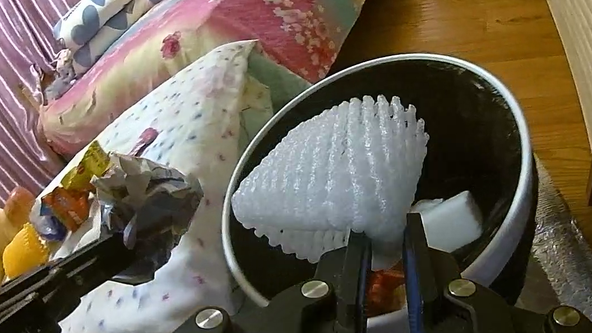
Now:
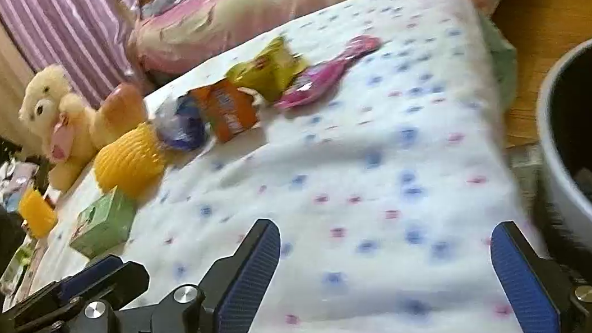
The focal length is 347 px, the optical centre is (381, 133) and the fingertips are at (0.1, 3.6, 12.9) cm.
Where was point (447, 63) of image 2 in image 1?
[181, 149]
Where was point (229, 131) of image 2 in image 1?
[75, 222]
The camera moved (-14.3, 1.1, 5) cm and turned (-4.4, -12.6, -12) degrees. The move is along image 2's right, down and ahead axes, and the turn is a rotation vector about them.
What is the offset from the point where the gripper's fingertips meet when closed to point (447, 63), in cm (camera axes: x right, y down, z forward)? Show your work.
Match in image 1: (181, 149)
Lens distortion: too large to triangulate
Depth ~ 22.1 cm
Right of the camera ~ 4.3 cm
Down from the camera ~ -4.6 cm
Offset = (right, down, depth) - fingertips = (4.3, -4.6, 22.1) - (0.1, 3.6, 12.9) = (4.2, -8.2, 9.2) cm
Between the fingers? no
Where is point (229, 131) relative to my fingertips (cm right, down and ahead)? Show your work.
Match in image 1: (75, 222)
Lens distortion: too large to triangulate
Depth ~ 26.2 cm
Right of the camera ~ -12.3 cm
Down from the camera ~ -0.2 cm
Offset = (right, down, depth) - fingertips = (-12.3, -0.2, 26.2) - (0.1, 3.6, 12.9) = (-12.4, -3.8, 13.3) cm
Between the fingers? no
